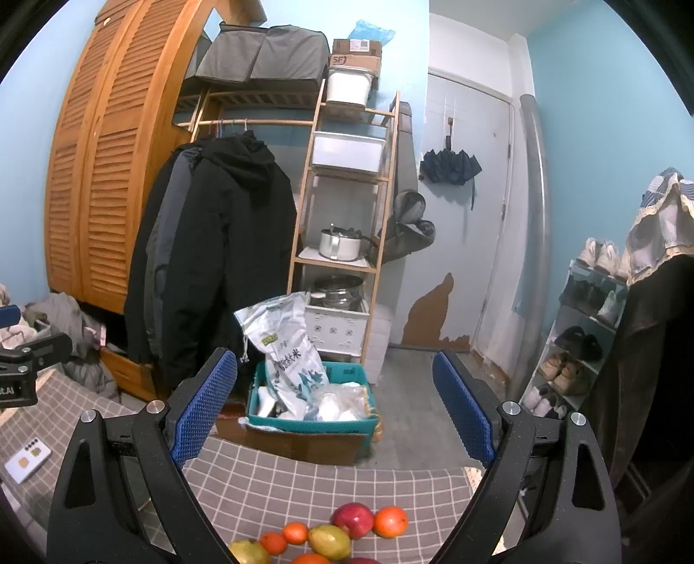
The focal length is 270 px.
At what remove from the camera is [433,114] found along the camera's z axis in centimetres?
142.5

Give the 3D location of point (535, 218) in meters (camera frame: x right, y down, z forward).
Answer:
(1.196, -0.374, 1.242)

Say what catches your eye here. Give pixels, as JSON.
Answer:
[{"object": "red apple", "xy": [352, 520]}, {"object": "mango", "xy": [328, 542]}, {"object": "white phone", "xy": [27, 463]}]

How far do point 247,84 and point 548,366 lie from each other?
64.99 inches

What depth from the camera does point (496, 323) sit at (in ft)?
5.35

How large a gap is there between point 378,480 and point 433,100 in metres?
1.96

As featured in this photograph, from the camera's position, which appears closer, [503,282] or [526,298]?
[526,298]

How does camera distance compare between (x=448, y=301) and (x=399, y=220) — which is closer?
(x=399, y=220)

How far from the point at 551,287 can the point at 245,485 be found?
162.1 centimetres

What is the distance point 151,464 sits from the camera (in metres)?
0.04

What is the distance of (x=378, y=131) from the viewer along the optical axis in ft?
3.41

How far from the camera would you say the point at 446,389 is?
0.304 ft

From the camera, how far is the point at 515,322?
146.9cm

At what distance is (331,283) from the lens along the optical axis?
1048 millimetres

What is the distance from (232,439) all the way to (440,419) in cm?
95.1

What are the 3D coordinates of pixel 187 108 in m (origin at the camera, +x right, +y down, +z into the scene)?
(-0.618, -0.719, 0.814)

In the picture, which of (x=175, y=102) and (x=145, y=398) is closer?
(x=175, y=102)

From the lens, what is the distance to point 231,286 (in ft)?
2.33
